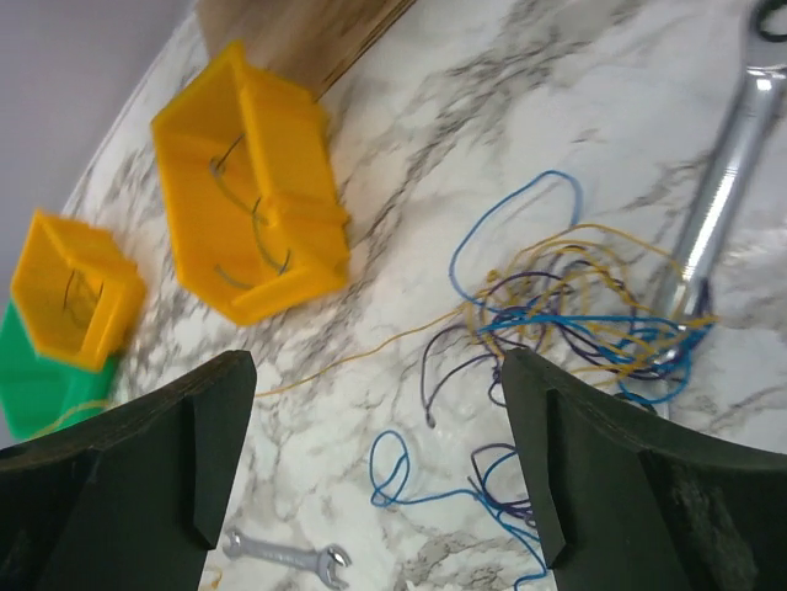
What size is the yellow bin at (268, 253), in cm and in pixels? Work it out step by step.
Physical span ~ 18.8 cm
Edges: (222, 55), (276, 311)
Span in pixels = sqrt((276 - 222)**2 + (311 - 55)**2) = 262 px
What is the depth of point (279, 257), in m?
0.415
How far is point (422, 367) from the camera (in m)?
0.326
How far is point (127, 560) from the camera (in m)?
0.079
